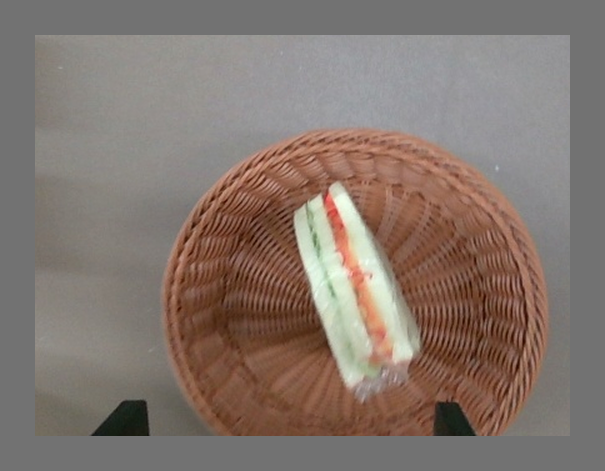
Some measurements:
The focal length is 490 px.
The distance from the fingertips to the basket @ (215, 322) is 265 mm.
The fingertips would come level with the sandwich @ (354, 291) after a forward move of 153 mm.
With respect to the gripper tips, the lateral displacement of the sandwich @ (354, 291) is 28 mm to the right.
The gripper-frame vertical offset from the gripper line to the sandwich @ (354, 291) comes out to 3 mm up.
